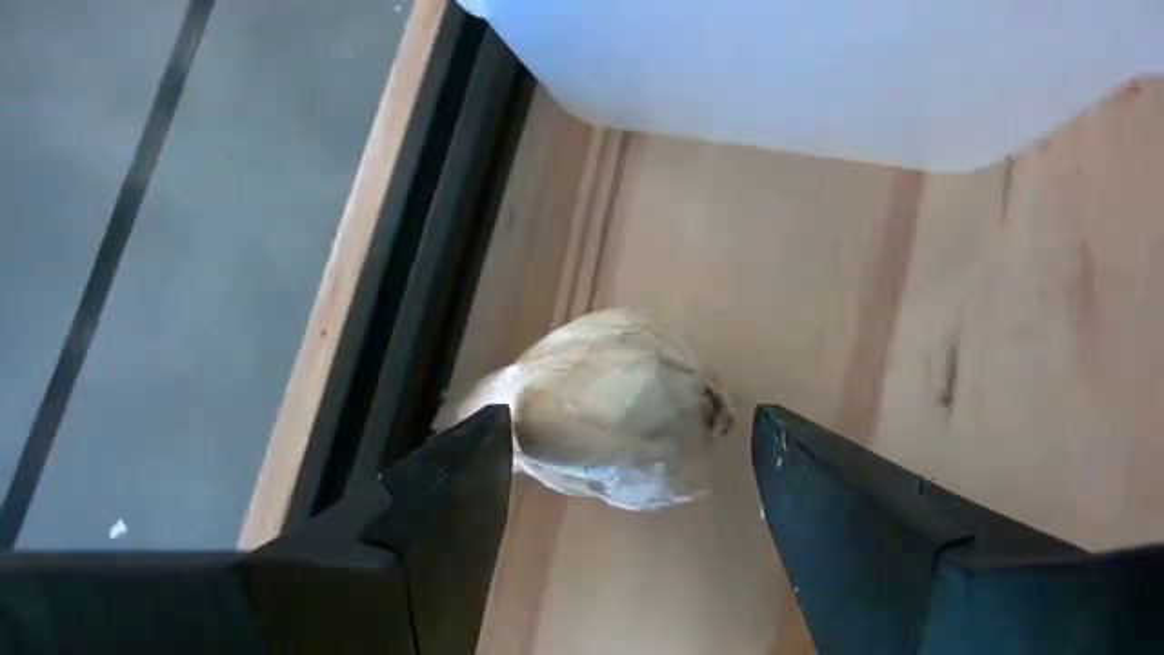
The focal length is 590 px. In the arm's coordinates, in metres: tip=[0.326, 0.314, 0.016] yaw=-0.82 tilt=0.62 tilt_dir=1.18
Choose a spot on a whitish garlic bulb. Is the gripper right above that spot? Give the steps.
Whitish garlic bulb: pixel (610, 408)
Going straight down, the gripper lands at: (640, 435)
Error right in the image ~ -0.004 m
Error up in the image ~ 0.005 m
Image right, in the arm's axes = (cos(yaw), sin(yaw)) = (cos(-0.82), sin(-0.82)) = (0.682, -0.731)
Image up, in the arm's axes = (-sin(yaw), cos(yaw)) = (0.731, 0.682)
Move = error right * image right + error up * image up = -0.004 * (0.682, -0.731) + 0.005 * (0.731, 0.682) = (0.001, 0.006) m
Target = tip + move = (0.326, 0.314) + (0.001, 0.006) = (0.327, 0.320) m
Distance to move = sqrt(0.001**2 + 0.006**2) = 0.006 m
Lined up (within 0.02 m)? 0.006 < 0.02, so yes
